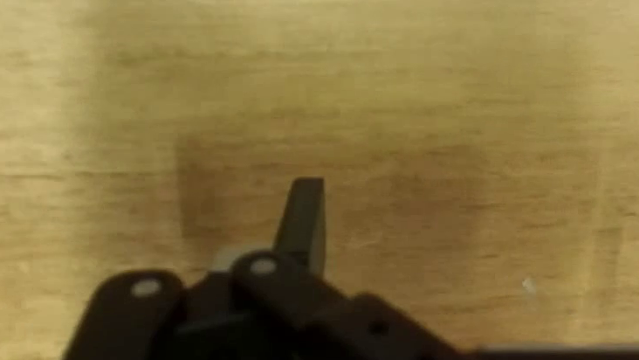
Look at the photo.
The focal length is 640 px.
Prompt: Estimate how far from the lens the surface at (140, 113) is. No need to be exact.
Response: 17 cm

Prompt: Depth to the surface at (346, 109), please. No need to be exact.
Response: 17 cm

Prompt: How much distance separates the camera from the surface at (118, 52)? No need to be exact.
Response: 16 cm

